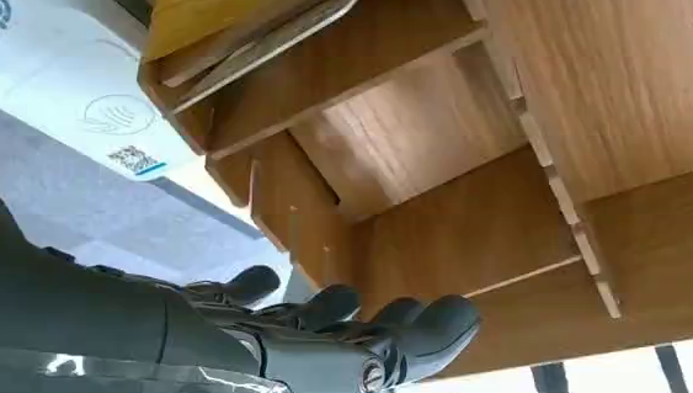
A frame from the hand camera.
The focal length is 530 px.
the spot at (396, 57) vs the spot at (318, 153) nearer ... spot at (396, 57)
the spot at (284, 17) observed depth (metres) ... 0.146
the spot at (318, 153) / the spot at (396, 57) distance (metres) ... 0.089
